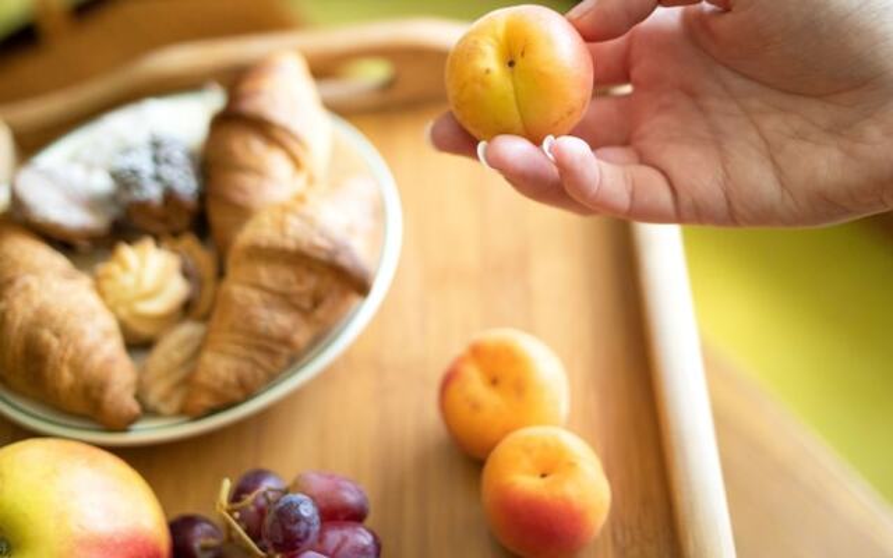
Can you estimate how wide the cream-topped pastry @ [143, 289] actually is? In mm, please. Return JSON.
Answer: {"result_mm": 36}
Tell me the actual length of the red grape @ [334, 495]. In mm, please. Return JSON.
Answer: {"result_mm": 26}
I'd like the distance from the camera to the red grape @ [334, 495]. In mm, please. Return JSON.
Answer: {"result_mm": 473}
